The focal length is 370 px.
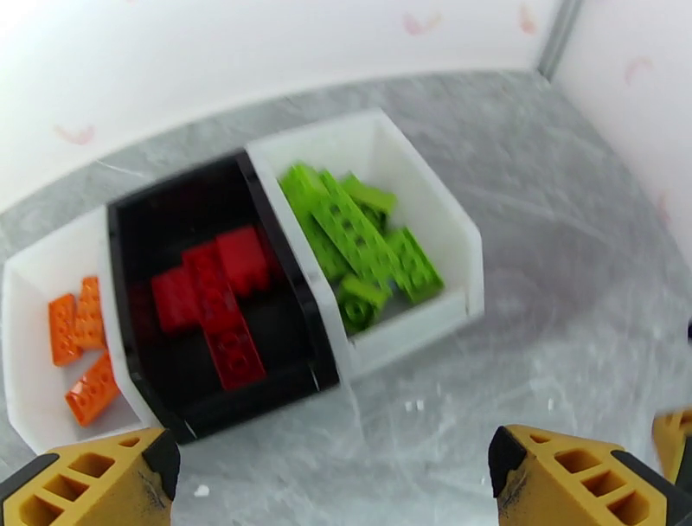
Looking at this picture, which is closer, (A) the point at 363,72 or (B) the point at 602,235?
(B) the point at 602,235

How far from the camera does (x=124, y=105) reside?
1.135 ft

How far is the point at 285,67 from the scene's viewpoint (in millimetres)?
401

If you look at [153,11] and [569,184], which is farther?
[569,184]

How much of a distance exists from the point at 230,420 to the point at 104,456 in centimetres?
15.7

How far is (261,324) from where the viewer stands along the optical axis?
10.85 inches

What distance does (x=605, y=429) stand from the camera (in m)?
0.235

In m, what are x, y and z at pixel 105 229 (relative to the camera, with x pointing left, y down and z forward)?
(0.168, -0.032, 0.223)

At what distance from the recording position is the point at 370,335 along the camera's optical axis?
22.9 cm

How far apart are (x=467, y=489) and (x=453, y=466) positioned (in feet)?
0.076

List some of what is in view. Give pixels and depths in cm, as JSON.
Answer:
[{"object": "black tray", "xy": [172, 217], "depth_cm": 27.1}]

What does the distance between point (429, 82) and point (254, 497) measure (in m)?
0.521

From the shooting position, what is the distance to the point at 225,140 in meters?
0.373

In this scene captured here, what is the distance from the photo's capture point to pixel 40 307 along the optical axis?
24.2 centimetres

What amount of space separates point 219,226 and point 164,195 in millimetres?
67

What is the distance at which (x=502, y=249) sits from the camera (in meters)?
0.319

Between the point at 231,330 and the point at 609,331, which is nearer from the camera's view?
the point at 231,330

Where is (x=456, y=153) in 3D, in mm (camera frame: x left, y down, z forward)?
(-136, -135, 374)
